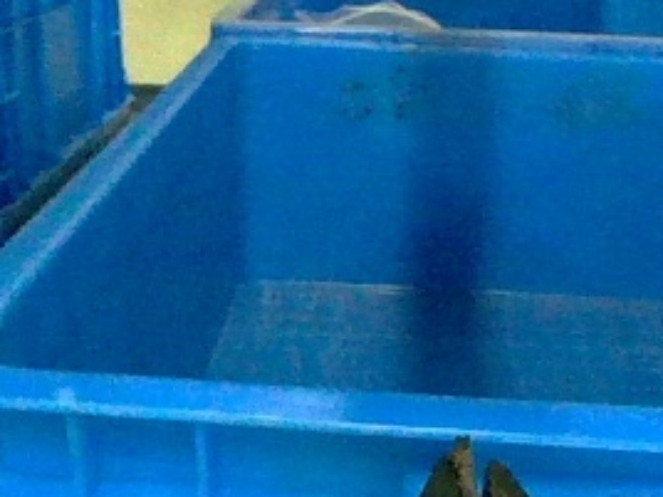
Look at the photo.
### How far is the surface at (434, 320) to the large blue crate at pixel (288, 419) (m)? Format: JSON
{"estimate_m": 0.42}

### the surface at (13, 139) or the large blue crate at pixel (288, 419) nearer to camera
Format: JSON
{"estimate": "large blue crate at pixel (288, 419)"}

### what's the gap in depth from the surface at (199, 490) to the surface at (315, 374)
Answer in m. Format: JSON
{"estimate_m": 0.34}

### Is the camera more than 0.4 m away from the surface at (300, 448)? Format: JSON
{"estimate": false}

